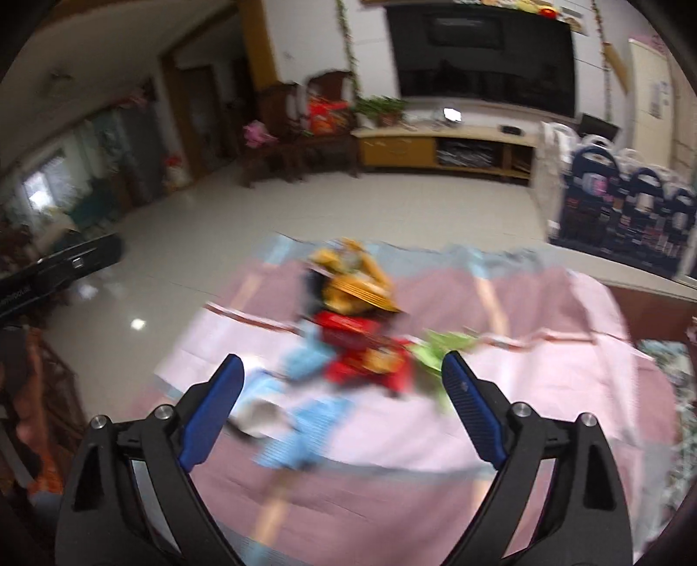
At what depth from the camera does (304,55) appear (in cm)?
196.3

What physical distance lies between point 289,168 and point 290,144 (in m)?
0.231

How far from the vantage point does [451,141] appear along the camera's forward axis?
1752 millimetres

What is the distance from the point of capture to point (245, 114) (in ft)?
12.486

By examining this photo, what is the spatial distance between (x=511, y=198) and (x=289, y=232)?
154.4 cm

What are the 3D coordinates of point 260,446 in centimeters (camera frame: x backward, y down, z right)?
(-24.0, 17.6, -9.2)

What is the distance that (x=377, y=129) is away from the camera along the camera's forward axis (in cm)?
193.3

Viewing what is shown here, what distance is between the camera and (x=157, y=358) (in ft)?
3.226

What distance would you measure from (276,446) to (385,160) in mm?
2192

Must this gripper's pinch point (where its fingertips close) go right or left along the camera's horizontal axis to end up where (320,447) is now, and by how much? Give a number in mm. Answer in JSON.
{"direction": "left", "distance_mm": 25}

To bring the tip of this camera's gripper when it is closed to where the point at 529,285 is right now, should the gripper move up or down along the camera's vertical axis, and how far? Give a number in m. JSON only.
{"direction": "up", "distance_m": 0.033}

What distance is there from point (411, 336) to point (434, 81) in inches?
94.17

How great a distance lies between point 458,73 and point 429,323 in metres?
2.377

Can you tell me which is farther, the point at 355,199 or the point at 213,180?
the point at 213,180

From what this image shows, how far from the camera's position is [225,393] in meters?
0.089

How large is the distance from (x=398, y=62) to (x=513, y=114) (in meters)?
1.105

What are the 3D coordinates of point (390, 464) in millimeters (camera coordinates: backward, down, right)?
(-207, 170, 43)

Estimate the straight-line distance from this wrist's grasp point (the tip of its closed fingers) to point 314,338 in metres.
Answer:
0.168

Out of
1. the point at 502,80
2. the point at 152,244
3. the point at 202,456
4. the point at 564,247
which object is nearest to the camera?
the point at 202,456

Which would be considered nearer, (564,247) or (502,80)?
(564,247)

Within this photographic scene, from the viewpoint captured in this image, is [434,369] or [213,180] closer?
[434,369]

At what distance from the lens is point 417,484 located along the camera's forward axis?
18.6 centimetres

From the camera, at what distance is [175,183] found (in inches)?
134.07

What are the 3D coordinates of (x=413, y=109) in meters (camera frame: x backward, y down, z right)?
(-2.019, -1.576, 0.615)

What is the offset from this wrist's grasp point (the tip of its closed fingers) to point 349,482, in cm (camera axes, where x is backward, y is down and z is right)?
(-7.1, 14.9, 0.2)

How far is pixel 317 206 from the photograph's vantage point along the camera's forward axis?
184.6cm

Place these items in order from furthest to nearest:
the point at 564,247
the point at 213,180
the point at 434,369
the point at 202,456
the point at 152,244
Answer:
the point at 213,180 > the point at 152,244 > the point at 564,247 > the point at 434,369 > the point at 202,456
